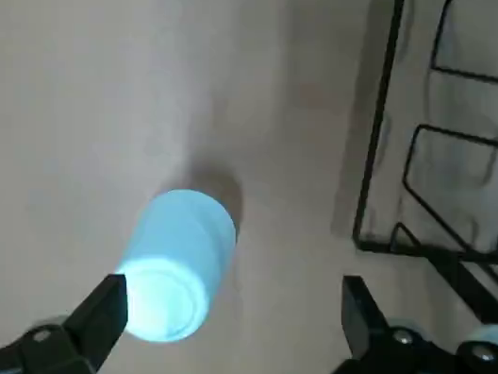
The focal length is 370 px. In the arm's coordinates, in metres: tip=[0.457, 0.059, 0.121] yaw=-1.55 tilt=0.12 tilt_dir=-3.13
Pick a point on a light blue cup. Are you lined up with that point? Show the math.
Light blue cup: at (175, 262)
Going straight down, the gripper lands at: (248, 193)
Gap right in the picture ~ -0.033 m
Gap up in the picture ~ -0.007 m
Picture right, in the arm's axes = (cos(yaw), sin(yaw)) = (cos(-1.55), sin(-1.55)) = (0.021, -1.000)
Picture up, in the arm's axes = (-sin(yaw), cos(yaw)) = (1.000, 0.021)
Move = gap right * picture right + gap up * picture up = -0.033 * (0.021, -1.000) + (-0.007) * (1.000, 0.021) = (-0.008, 0.033) m
Goal = tip + move = (0.457, 0.059) + (-0.008, 0.033) = (0.449, 0.092) m
Length of the move = sqrt((-0.008)**2 + 0.033**2) = 0.034 m
Lined up (within 0.02 m)? 0.034 >= 0.02, so no
